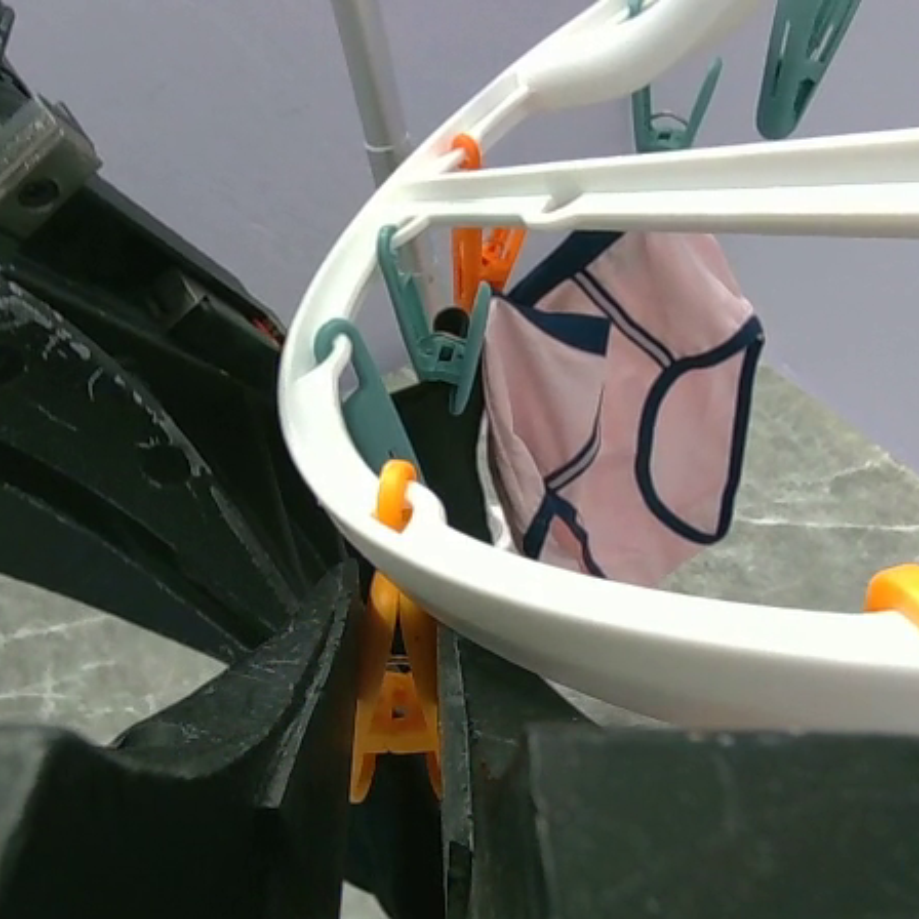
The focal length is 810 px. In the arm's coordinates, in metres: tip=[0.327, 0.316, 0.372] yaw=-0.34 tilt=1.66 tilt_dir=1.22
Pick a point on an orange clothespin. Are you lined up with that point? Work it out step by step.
Orange clothespin: at (396, 723)
Spot straight below the gripper: (399, 588)
Error right in the image: about -0.001 m
Error up in the image: about -0.025 m
Image right, in the arm's axes = (cos(yaw), sin(yaw)) = (cos(-0.34), sin(-0.34)) = (0.943, -0.333)
Image up, in the arm's axes = (-sin(yaw), cos(yaw)) = (0.333, 0.943)
Move = error right * image right + error up * image up = -0.001 * (0.943, -0.333) + (-0.025) * (0.333, 0.943) = (-0.009, -0.023) m
Target = tip + move = (0.327, 0.316) + (-0.009, -0.023) = (0.318, 0.293) m
Length of the move = sqrt((-0.009)^2 + (-0.023)^2) = 0.025 m
Lined up (within 0.02 m)? 0.025 >= 0.02, so no
